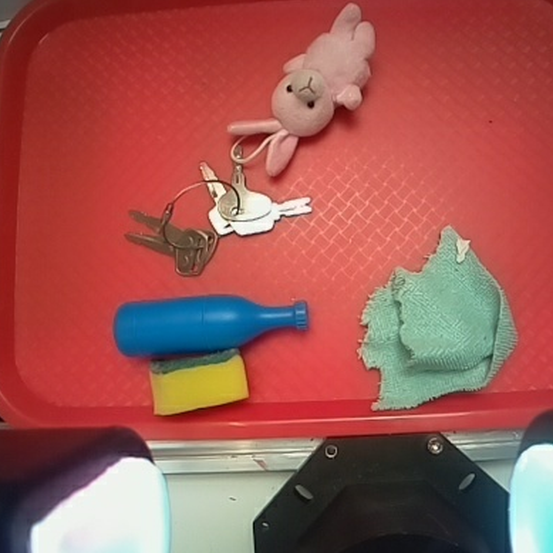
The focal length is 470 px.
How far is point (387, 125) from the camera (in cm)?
31.5
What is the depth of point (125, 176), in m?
0.313
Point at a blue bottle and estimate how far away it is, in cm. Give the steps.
Position in the image: (185, 326)
Endpoints: (114, 332), (308, 316)
Span in pixels = √((308 − 114)² + (332 − 316)²) = 195 px
Actual span ≈ 11.8 cm
Depth = focal length × actual span / span in pixels = 470 × 11.8 / 195 = 28.4 cm
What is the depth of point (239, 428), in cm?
28.4
